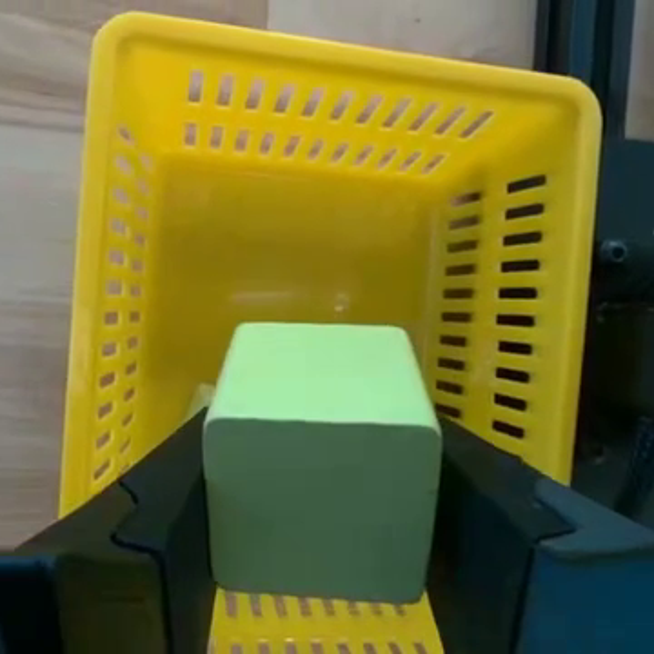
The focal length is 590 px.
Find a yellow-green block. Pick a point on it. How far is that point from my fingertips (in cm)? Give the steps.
Where the fingertips would meet: pixel (317, 430), depth ≈ 10.9 cm
Yellow-green block: pixel (320, 456), depth ≈ 7.5 cm
Forward = object depth - fingertip depth = 7.5 - 10.9 = -3.4 cm
Right of the fingertips ≈ -0.3 cm
Down from the fingertips ≈ -0.2 cm
Distance = √(forward² + right² + down²) = √((-3.4)² + (-0.3)² + (-0.2)²) = 3.4 cm
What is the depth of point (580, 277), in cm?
13.7
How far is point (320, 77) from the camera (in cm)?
13.0
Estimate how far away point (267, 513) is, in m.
0.078
